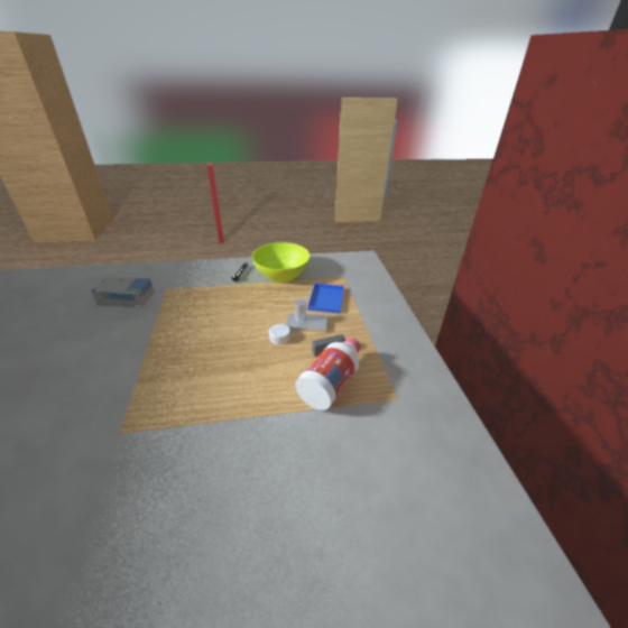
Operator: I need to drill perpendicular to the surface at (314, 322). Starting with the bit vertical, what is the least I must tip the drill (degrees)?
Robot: 2 degrees
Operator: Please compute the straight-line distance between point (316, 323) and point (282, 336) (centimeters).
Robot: 8.3 cm
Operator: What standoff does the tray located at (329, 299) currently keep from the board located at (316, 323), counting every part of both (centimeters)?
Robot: 2.3 cm
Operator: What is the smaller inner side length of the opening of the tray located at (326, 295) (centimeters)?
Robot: 6.5 cm
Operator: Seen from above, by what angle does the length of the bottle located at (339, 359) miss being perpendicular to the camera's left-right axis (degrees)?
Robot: 32 degrees
